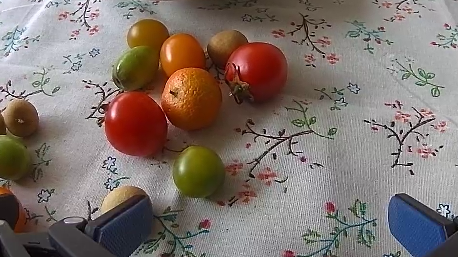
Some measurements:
The green round tomato seen at (x=198, y=169) has a width of 27mm.
The green round tomato seen at (x=198, y=169) is at a depth of 179mm.
The depth of the small green fruit seen at (x=135, y=68) is 226mm.
From the look of it, the flowered cloth seen at (x=440, y=83) is 251mm from the camera.
